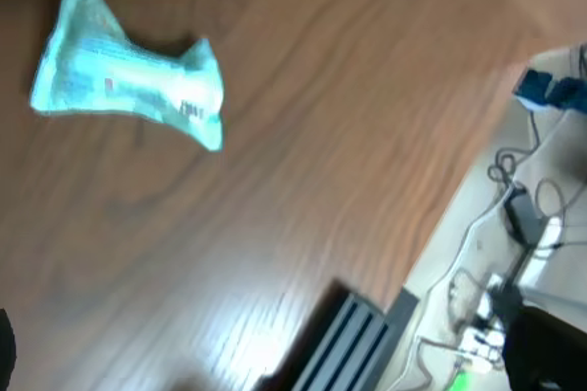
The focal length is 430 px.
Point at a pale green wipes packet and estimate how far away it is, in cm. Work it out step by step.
Position in the image: (104, 77)
Edge pixels: (48, 43), (220, 78)
Size in the image = √((220 - 48)² + (78 - 43)²) = 176 px
Physical size ≈ 11.2 cm
Depth = focal length × physical size / size in the image = 430 × 11.2 / 176 = 27.4 cm
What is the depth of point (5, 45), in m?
0.287
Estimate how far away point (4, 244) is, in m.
0.293
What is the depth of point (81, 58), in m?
0.265
